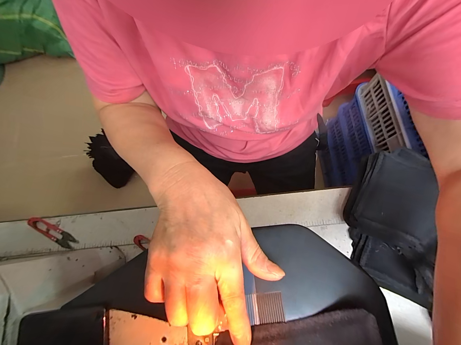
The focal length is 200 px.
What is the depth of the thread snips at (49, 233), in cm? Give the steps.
Opposite edges: (27, 220), (73, 248)
Real span ≈ 10.0 cm
Span in pixels = √((73 − 27)² + (248 − 220)²) = 54 px
Depth = focal length × real span / span in pixels = 200 × 10.0 / 54 = 37.0 cm
